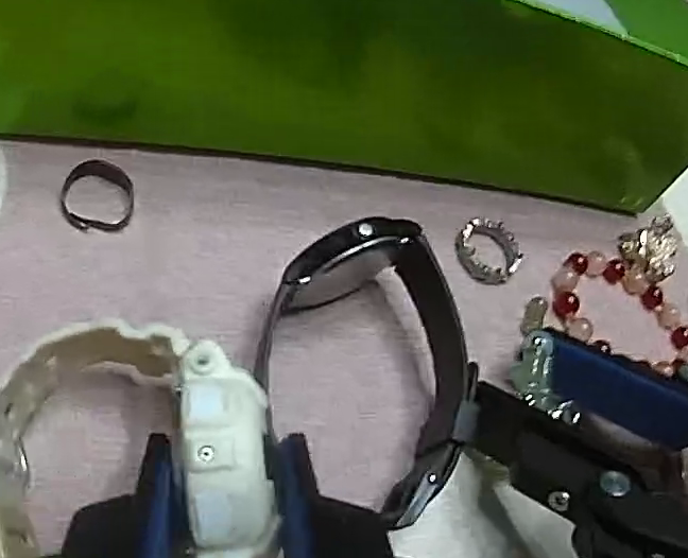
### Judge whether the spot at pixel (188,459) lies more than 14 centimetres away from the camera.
no

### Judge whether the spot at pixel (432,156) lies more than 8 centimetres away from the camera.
yes

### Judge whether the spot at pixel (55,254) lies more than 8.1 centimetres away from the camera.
yes

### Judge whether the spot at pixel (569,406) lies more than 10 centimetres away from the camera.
yes

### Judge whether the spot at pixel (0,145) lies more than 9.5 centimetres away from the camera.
yes

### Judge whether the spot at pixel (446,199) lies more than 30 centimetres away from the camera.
no

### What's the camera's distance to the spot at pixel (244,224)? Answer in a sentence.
The depth is 17.7 centimetres.

